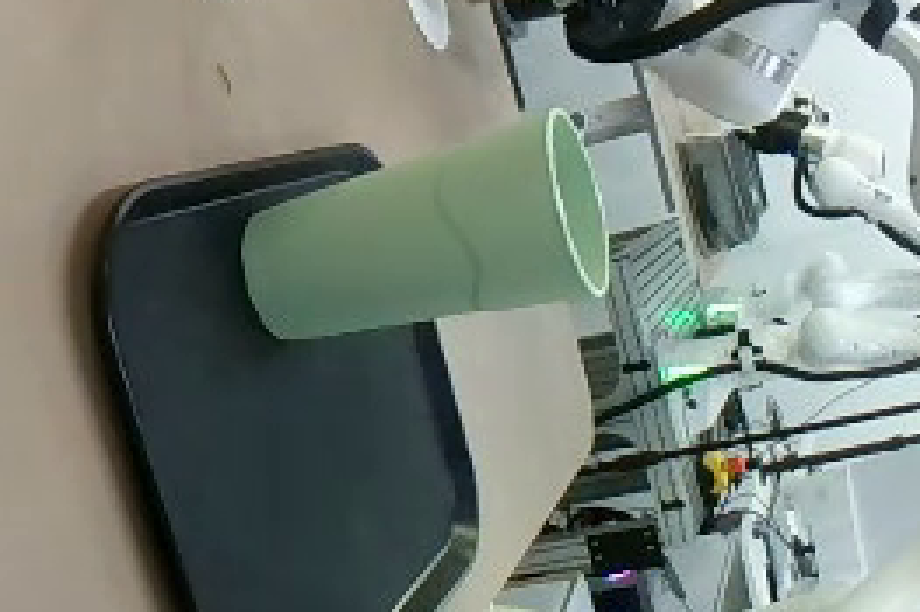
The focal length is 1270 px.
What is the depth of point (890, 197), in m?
2.341
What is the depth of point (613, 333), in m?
2.587
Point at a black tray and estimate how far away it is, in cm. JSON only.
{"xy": [306, 470], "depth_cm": 61.3}
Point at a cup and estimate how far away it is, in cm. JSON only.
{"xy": [491, 225], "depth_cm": 53.6}
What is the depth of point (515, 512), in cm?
90.6
